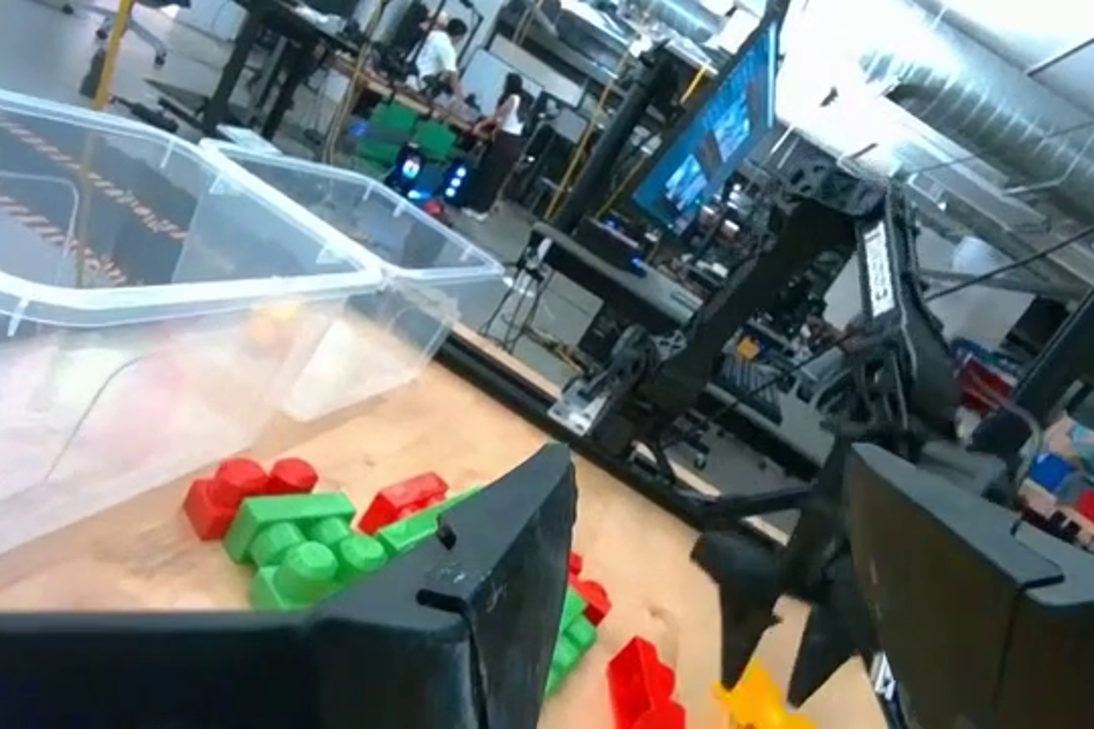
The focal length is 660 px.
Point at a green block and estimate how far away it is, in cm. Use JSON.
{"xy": [302, 509], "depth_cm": 38.2}
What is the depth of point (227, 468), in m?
0.376
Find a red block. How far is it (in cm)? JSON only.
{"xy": [639, 677], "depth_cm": 43.2}
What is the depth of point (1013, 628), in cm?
6.0
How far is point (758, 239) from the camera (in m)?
0.666
